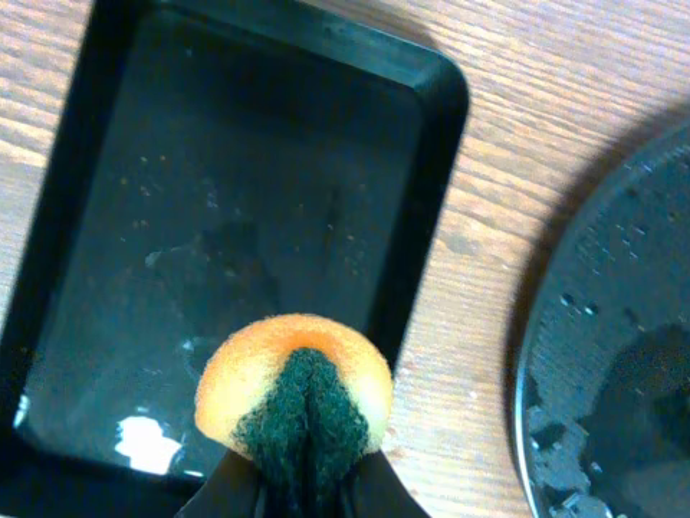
### Determine whether the spot at pixel (446,43) is positioned farther from the camera than the spot at pixel (312,478).
Yes.

### Estimate depth: the spot at pixel (76,462). A rough figure will do. Write numbers in words.
Twenty-four centimetres.

### camera to the spot at pixel (115,97) longer than camera to the spot at pixel (592,425)?
No.

### Find the distance between the spot at pixel (374,121) and the spot at pixel (204,174). A rough figure will do. Write numbers in words.
Ten centimetres.

### How far does the camera sit from the spot at pixel (374,121)? A rough figure will do. Write numbers in words.
Twenty-seven centimetres.

